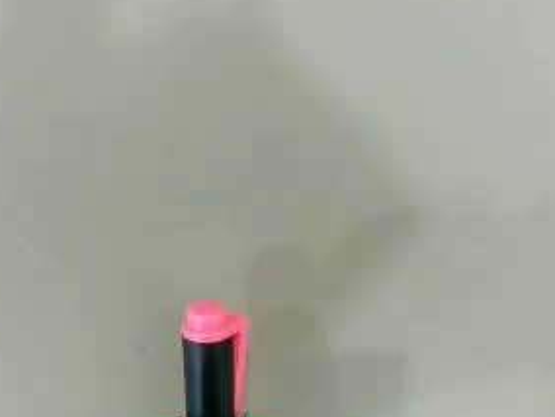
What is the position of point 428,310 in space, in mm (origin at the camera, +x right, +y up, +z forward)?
(36, -23, 164)

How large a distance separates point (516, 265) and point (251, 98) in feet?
0.24

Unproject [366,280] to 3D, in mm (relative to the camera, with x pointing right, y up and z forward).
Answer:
(20, -16, 160)

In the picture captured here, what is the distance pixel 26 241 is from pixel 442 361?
0.10 meters

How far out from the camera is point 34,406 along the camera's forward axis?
161 mm

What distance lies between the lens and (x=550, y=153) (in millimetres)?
156

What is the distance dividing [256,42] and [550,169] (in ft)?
0.24

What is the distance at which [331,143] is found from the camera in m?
0.15

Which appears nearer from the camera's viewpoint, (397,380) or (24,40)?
(24,40)

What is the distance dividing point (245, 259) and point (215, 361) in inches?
1.10

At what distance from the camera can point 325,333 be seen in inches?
6.41

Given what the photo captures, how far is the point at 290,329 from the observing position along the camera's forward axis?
16.2 centimetres

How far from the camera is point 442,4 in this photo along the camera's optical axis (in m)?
0.14

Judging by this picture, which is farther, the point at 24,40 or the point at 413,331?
the point at 413,331

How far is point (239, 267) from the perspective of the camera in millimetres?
156

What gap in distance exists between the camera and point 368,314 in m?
0.16

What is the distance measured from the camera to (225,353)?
0.14 m

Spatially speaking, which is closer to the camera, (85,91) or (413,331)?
(85,91)

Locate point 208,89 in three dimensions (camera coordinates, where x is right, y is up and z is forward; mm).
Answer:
(-14, 25, 144)
